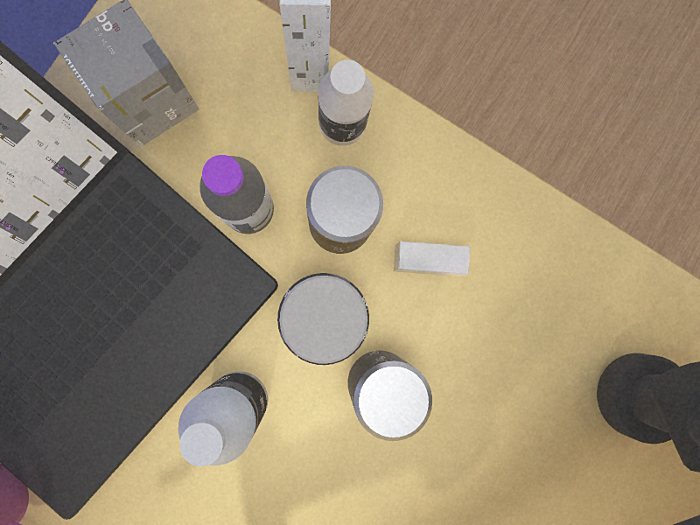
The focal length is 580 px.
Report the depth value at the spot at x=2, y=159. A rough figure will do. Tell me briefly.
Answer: About 516 mm from the camera.
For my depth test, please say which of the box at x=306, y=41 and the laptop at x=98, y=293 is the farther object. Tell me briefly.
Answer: The laptop is farther.
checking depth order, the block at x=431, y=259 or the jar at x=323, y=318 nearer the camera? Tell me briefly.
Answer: The jar is nearer the lens.
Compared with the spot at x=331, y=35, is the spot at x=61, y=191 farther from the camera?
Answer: No
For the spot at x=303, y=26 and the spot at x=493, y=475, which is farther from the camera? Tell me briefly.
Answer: The more distant is the spot at x=493, y=475.
